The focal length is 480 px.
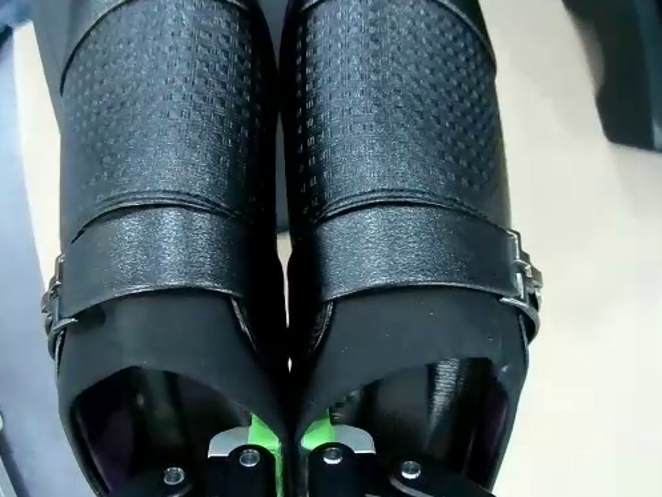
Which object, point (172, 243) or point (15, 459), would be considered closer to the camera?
point (172, 243)

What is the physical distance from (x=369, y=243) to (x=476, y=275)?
2.7 cm

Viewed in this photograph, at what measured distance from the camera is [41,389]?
4.033ft

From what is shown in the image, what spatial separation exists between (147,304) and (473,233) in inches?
3.16

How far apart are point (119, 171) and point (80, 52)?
47 mm

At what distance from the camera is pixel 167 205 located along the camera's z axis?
11.2cm

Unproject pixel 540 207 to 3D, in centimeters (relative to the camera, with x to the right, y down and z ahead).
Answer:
(16.6, -3.4, 36.0)

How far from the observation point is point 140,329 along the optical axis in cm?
10.1

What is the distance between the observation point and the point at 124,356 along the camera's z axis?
100 mm

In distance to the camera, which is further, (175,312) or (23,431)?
(23,431)

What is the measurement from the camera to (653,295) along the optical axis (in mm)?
366

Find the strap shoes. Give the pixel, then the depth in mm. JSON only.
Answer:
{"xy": [169, 181], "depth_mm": 114}

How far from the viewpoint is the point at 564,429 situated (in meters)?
0.367

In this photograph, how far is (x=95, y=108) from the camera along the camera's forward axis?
0.120 metres

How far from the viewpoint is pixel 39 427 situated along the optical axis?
1.233m

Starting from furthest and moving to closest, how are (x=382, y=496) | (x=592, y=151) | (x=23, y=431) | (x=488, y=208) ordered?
(x=23, y=431) → (x=592, y=151) → (x=488, y=208) → (x=382, y=496)

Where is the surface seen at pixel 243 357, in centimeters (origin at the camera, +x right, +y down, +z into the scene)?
(-2.0, 2.5, 10.8)
